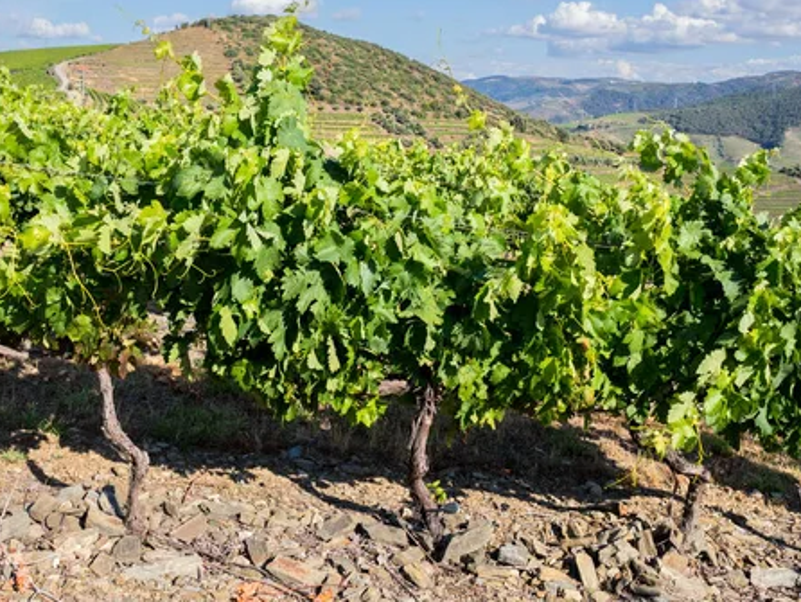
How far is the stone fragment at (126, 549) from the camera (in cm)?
475.4
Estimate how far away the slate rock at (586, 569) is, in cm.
509.6
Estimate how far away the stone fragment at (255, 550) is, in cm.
496.5
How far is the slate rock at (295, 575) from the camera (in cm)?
479.7
